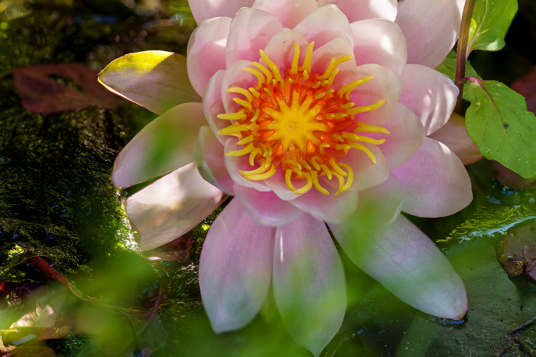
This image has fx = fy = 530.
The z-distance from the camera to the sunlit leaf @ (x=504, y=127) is 13 cm.
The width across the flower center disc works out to 4 cm.
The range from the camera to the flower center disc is 14 cm.
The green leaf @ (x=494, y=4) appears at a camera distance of 14 cm.
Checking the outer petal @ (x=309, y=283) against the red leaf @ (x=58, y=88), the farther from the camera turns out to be the red leaf.
